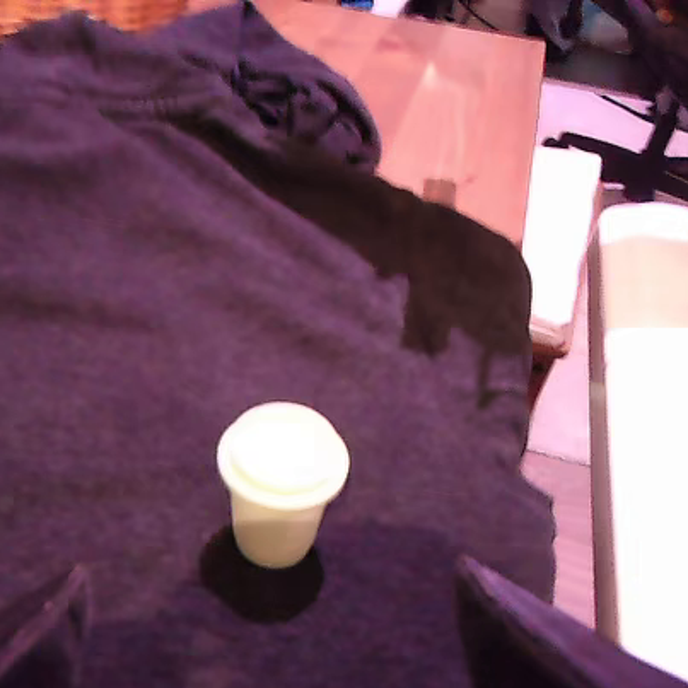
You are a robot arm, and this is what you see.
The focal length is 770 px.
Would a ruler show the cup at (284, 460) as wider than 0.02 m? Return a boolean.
true
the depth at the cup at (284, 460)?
Depth: 210 mm.
